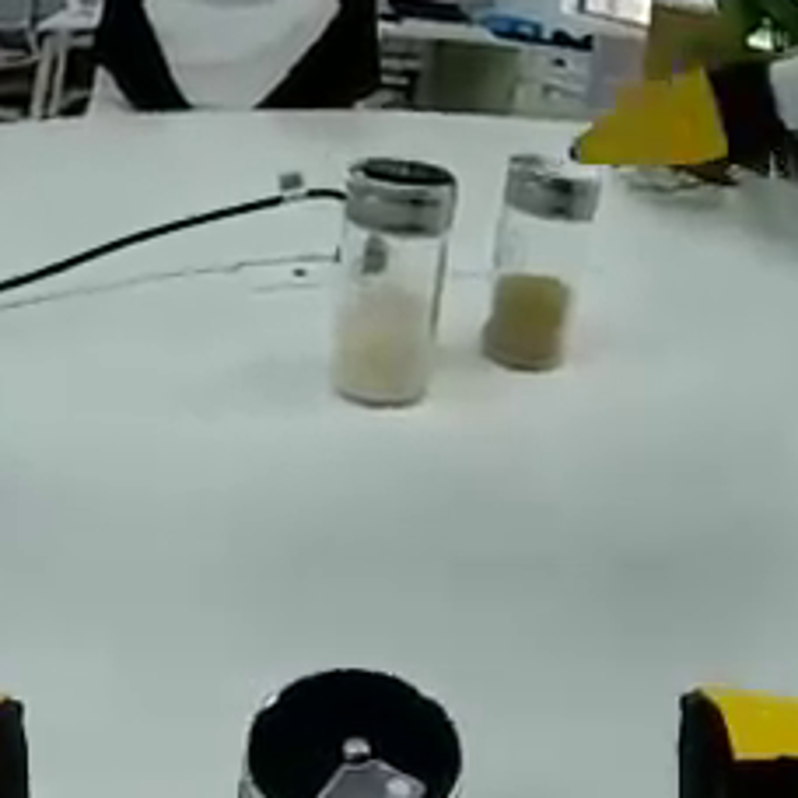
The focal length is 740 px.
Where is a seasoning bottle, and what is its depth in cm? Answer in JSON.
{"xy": [393, 197], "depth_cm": 33.6}
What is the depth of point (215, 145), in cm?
83.9
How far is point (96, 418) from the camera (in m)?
0.360
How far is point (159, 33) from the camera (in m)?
1.070
